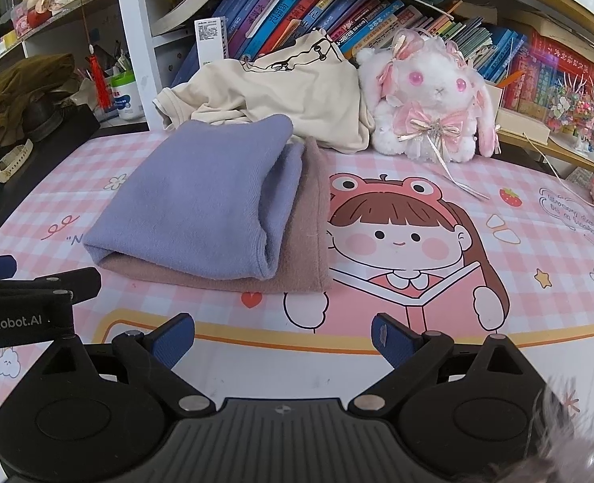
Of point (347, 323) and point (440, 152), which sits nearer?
point (347, 323)

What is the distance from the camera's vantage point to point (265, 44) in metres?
0.42

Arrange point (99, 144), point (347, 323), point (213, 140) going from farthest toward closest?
point (99, 144)
point (213, 140)
point (347, 323)

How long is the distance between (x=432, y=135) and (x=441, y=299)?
0.23m

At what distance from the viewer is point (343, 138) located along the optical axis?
0.37 meters

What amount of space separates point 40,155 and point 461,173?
27.51 inches

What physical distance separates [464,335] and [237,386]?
175 mm

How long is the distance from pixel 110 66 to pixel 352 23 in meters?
0.58

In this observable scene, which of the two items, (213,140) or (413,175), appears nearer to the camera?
(213,140)

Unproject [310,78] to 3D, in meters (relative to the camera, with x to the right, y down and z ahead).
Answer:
(0.022, -0.236, 0.385)

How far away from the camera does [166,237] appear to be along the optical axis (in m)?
0.21

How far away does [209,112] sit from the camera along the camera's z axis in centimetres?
38.3

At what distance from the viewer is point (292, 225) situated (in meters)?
0.23

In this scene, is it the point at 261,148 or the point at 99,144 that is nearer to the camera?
the point at 261,148

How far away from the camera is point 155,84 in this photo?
0.40m

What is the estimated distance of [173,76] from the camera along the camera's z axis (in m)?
0.48

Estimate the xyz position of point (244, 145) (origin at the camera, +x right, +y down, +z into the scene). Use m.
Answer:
(-0.053, -0.100, 0.295)

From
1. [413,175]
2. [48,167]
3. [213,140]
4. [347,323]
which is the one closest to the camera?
[347,323]

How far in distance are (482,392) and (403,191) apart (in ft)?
0.98

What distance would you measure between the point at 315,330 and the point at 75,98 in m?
0.71

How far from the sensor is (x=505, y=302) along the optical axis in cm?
21.8

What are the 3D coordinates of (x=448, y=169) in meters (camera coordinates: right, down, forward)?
(0.210, -0.099, 0.364)

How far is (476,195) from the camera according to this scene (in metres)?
0.33
